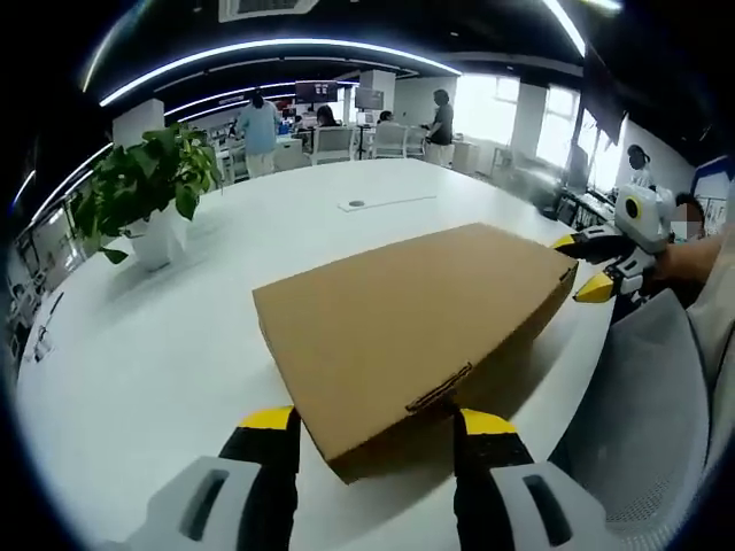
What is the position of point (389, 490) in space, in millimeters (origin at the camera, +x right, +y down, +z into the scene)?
(9, 156, 152)

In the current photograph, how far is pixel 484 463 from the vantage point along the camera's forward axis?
2.48 inches

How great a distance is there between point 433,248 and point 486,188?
839 millimetres

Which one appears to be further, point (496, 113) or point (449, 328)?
point (496, 113)

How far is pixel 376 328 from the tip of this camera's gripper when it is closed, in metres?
0.035

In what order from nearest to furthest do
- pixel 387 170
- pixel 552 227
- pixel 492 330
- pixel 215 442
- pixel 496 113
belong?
pixel 492 330, pixel 215 442, pixel 552 227, pixel 387 170, pixel 496 113

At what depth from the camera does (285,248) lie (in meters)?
0.409

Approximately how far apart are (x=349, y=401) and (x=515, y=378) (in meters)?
0.222

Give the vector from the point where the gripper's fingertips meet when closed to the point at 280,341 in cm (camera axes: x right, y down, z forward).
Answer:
(-5.2, -2.7, 0.1)

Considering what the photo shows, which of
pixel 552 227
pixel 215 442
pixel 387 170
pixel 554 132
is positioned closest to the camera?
pixel 215 442

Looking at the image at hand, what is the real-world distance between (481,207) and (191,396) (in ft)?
2.576

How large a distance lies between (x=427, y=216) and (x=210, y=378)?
1.738 feet

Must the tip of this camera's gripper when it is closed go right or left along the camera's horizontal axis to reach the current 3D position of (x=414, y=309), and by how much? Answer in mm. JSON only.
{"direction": "right", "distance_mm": 23}

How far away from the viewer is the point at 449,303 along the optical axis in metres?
0.142

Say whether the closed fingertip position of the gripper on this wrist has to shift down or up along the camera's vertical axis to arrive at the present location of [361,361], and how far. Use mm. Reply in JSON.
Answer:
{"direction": "up", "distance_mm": 21}

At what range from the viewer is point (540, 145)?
2.944 m

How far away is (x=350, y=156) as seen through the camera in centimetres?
232.3

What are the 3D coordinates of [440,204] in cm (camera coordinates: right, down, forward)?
(16.9, -25.9, 61.2)

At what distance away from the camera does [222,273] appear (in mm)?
349

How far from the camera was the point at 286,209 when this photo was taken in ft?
1.806

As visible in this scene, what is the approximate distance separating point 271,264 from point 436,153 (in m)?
3.645

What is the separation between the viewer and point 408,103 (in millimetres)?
4385

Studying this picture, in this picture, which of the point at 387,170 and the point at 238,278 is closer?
the point at 238,278

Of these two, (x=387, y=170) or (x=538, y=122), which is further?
(x=538, y=122)

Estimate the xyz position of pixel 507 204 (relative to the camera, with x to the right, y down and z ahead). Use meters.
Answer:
(0.442, -0.327, 0.705)

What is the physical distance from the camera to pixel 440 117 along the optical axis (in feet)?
8.431

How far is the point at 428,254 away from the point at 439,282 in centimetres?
4.6
